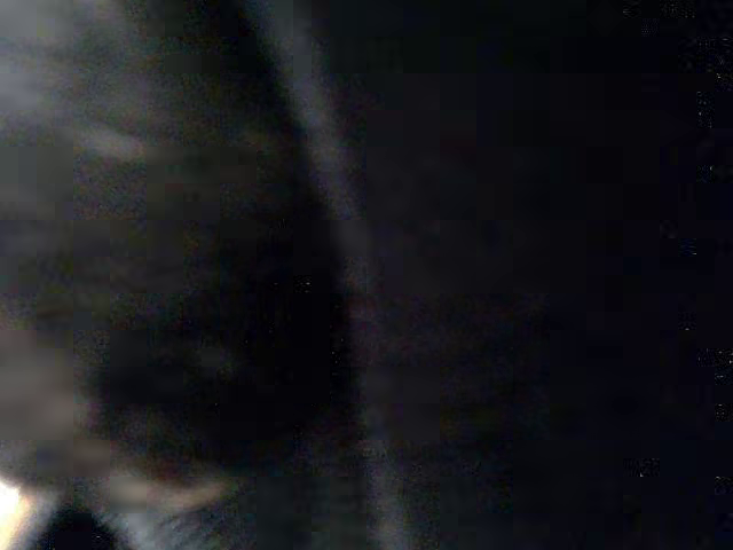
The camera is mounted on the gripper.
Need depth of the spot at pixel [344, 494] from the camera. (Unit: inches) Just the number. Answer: 3
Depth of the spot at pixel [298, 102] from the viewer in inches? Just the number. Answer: 2
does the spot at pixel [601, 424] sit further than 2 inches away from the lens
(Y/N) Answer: N
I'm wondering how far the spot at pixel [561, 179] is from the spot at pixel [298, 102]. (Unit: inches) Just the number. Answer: 1
